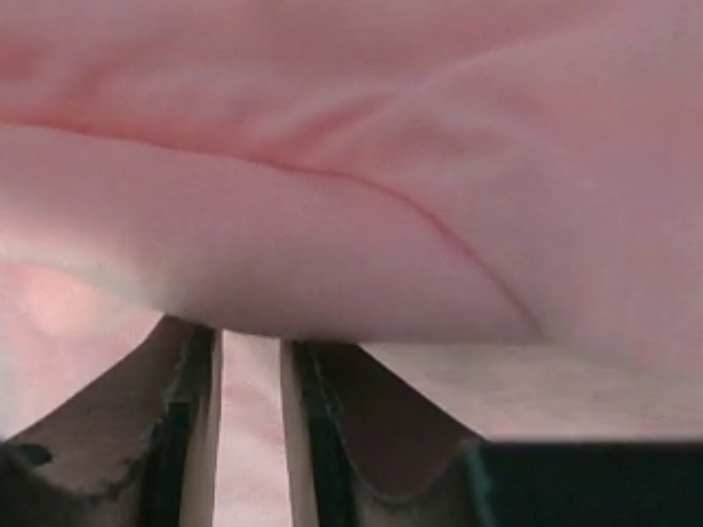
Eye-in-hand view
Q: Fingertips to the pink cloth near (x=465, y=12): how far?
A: The distance separating the pink cloth from the fingertips is 2.5 inches.
